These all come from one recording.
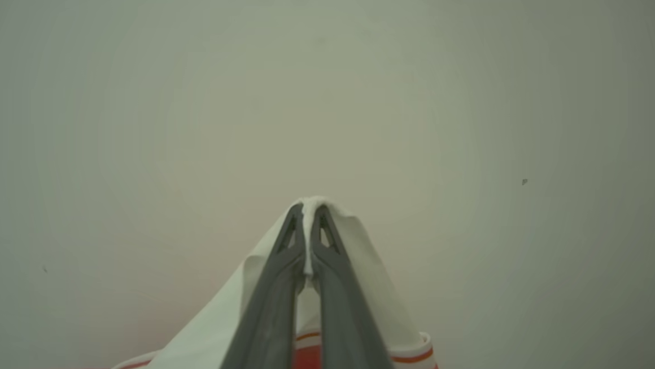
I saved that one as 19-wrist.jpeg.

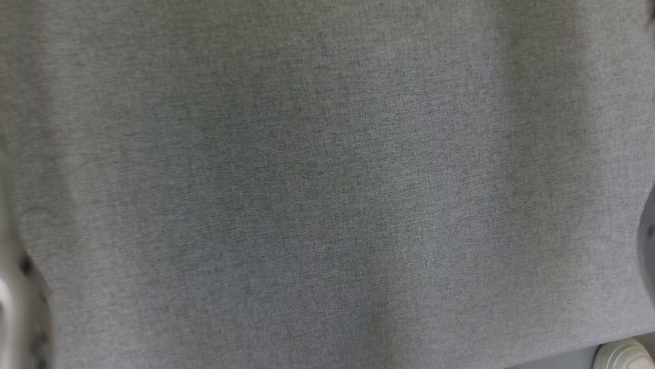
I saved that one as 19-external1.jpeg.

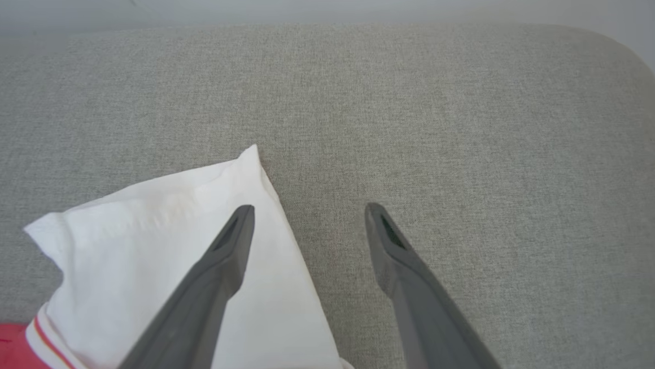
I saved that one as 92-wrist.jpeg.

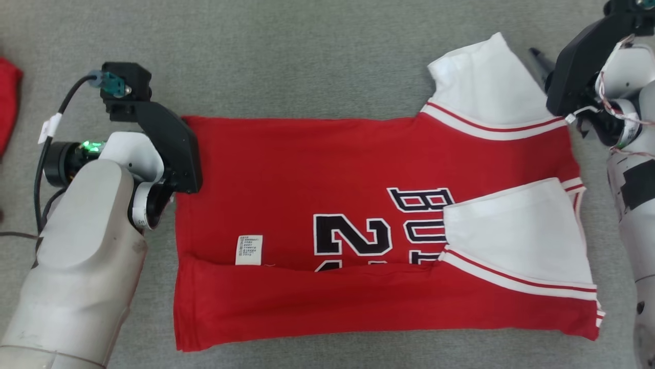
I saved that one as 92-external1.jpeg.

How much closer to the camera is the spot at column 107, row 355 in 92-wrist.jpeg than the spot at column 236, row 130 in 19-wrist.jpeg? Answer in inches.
6.9
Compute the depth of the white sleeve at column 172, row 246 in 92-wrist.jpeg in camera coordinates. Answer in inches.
5.5
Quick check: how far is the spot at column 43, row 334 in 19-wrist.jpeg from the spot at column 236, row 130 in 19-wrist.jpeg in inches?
14.8
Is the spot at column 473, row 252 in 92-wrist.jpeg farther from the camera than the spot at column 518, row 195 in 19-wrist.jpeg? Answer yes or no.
no
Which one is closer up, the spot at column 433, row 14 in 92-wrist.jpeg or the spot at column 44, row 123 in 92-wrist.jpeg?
spot at column 44, row 123 in 92-wrist.jpeg
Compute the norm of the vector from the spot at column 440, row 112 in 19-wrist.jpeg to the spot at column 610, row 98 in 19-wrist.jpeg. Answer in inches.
6.9
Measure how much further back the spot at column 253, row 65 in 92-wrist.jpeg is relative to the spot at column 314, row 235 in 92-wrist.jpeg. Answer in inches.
1.6
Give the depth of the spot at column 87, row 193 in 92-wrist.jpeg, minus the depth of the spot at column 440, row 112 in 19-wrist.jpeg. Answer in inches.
-5.3
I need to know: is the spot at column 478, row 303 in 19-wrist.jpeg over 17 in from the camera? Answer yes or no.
no
